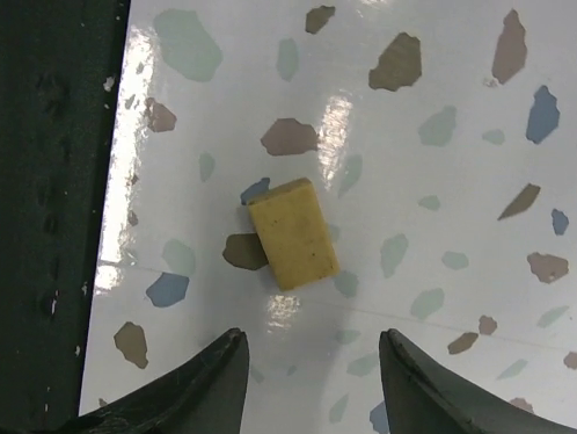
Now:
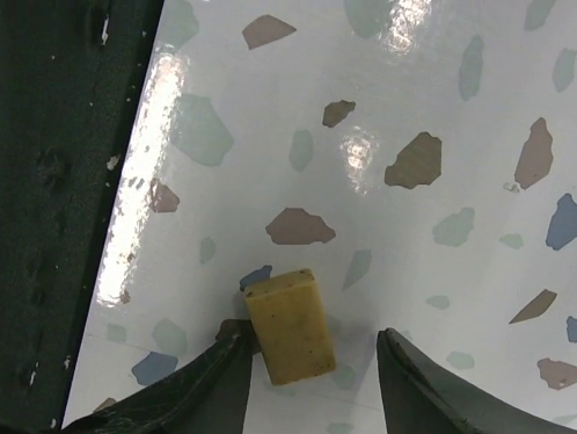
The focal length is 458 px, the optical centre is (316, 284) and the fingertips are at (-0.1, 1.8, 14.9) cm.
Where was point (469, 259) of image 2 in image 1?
[455, 158]
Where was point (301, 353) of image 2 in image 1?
[304, 257]
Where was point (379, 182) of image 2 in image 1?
[364, 87]
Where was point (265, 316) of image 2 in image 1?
[268, 222]
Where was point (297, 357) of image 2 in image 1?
[301, 261]
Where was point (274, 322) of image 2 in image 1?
[276, 227]
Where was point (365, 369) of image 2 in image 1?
[365, 273]
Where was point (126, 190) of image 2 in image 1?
[125, 112]
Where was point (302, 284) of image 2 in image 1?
[301, 188]
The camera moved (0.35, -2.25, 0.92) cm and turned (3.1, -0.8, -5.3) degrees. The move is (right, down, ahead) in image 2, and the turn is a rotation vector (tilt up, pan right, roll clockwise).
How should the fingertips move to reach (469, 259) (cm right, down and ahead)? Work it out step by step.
Match in image 1: (455, 158)
Lens distortion: small
Corrected for the turn = (455, 158) rotated by (-3.1, 0.8, 5.3) degrees = (470, 197)
Disparity in y = 197 − 259 = -62 px
Pixels from centre = 197 − 284 = -87 px
Depth = (focal length × move down − pixels from centre × move ahead) / disparity = (458 × (-2.25) − (-87) × 0.92) / (-62) = (-1030.5 − (-80.04)) / (-62) = -950.46 / (-62) = 15.3 cm
Right of the camera = (x − centre x) × depth / focal length = (469 − 316) × 15.3 / 458 = 5.1 cm
Down from the camera = (y − centre y) × depth / focal length = (259 − 284) × 15.3 / 458 = -0.8 cm
Offset = (right, down, depth) − fingertips = (5.1, -0.8, 15.3) − (-0.1, 1.8, 14.9) = (5.2, -2.6, 0.4) cm
Between the fingers? no
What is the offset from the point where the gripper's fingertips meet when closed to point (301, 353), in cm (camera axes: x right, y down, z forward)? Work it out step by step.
Match in image 1: (304, 257)
Lens distortion: small
Corrected for the turn = (304, 257) rotated by (-3.1, 0.8, 5.3) degrees = (312, 281)
Disparity in y = 281 − 353 = -72 px
Pixels from centre = 281 − 284 = -3 px
Depth = (focal length × move down − pixels from centre × move ahead) / disparity = (458 × (-2.25) − (-3) × 0.92) / (-72) = (-1030.5 − (-2.76)) / (-72) = -1027.74 / (-72) = 14.3 cm
Right of the camera = (x − centre x) × depth / focal length = (301 − 316) × 14.3 / 458 = -0.5 cm
Down from the camera = (y − centre y) × depth / focal length = (353 − 284) × 14.3 / 458 = 2.2 cm
Offset = (right, down, depth) − fingertips = (-0.5, 2.2, 14.3) − (-0.1, 1.8, 14.9) = (-0.4, 0.4, -0.6) cm
Between the fingers? yes
